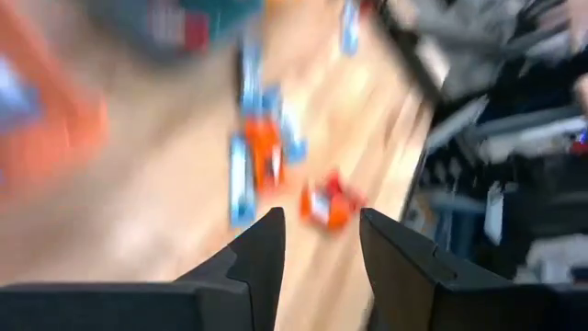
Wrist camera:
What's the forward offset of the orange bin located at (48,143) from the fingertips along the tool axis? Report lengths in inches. Approximately 5.3 inches
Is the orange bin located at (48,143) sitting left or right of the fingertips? Left
